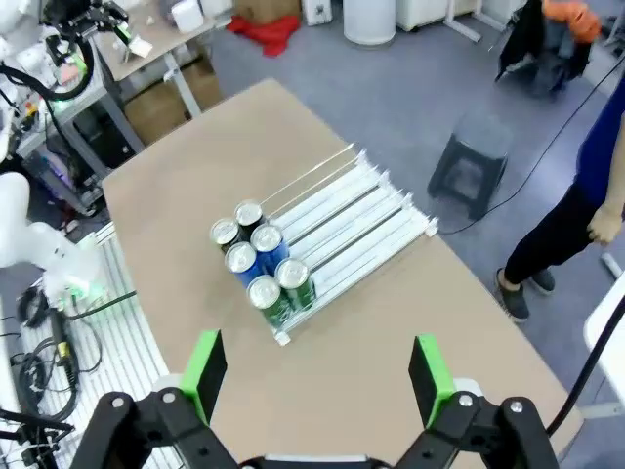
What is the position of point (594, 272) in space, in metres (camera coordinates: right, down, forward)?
(1.523, 0.149, 1.457)

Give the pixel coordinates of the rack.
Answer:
(356, 209)

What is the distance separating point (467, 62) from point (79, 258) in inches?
104.60

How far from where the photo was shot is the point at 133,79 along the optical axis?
77.18 inches

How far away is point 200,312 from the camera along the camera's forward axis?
68.0cm

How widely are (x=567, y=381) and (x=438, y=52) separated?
7.703ft

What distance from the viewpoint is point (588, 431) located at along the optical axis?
3.633ft

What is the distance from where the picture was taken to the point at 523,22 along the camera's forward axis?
1.504 meters

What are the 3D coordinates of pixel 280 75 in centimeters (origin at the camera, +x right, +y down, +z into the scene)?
(-22.0, -120.7, 232.1)

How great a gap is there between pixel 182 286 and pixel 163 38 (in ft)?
4.903

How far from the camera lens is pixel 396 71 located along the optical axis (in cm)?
220.4

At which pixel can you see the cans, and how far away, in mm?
[259, 258], 576 mm

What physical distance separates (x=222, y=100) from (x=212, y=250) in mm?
1618

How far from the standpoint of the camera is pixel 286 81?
2.279 metres

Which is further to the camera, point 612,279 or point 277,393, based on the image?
point 612,279

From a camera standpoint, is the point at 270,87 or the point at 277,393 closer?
the point at 277,393

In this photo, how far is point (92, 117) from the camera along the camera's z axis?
1.947 m

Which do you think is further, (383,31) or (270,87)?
(383,31)

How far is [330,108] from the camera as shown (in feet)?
6.897
